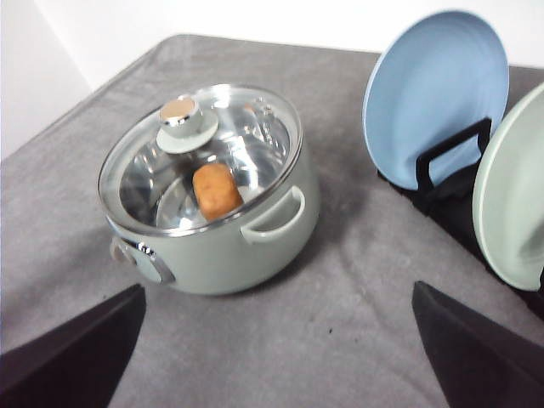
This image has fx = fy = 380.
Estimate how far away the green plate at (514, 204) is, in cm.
34.4
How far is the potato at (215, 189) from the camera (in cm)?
44.3
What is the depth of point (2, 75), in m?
1.295
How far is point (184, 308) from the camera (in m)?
0.465
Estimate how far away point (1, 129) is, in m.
1.345
